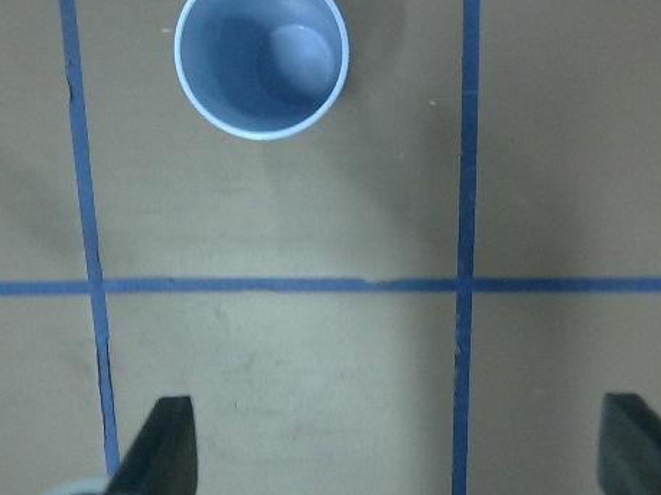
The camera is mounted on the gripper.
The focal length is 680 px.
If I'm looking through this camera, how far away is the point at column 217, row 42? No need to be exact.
The point at column 217, row 42 sits about 14 in away.
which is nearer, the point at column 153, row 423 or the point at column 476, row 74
The point at column 153, row 423.
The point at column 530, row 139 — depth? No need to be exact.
Approximately 16 in.
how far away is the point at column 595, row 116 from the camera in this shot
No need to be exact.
Depth: 16 in.
